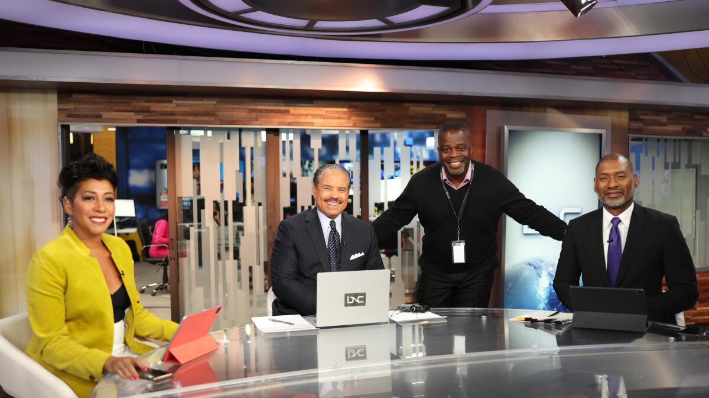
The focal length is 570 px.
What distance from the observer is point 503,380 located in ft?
5.77

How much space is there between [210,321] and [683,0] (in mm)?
4002

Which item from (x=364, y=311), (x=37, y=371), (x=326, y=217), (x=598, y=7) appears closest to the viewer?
(x=37, y=371)

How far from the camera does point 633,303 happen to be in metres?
2.24

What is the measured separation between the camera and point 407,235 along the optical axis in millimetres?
5871

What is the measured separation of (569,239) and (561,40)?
2.12 meters

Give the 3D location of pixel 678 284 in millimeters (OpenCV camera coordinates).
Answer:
(1543, 408, 2705)

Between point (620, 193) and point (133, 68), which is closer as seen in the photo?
point (620, 193)

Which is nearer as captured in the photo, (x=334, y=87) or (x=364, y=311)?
(x=364, y=311)

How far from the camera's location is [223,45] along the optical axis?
16.0 ft

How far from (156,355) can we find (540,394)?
49.5 inches

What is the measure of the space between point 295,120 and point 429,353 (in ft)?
12.1

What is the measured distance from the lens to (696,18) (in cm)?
406

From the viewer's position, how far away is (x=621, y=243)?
2.79 meters

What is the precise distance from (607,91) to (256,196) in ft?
12.0

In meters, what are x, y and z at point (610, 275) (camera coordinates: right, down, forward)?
(1.26, 0.38, 2.80)

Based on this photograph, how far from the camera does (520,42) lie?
14.5 ft

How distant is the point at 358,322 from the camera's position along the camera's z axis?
238cm

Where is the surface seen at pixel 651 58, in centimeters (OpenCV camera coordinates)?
(346, -163, 662)

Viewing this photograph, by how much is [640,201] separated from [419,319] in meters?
4.90

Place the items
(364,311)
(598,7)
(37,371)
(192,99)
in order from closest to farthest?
(37,371), (364,311), (598,7), (192,99)

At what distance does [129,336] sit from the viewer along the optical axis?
2.32 m

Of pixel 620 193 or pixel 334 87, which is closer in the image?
pixel 620 193
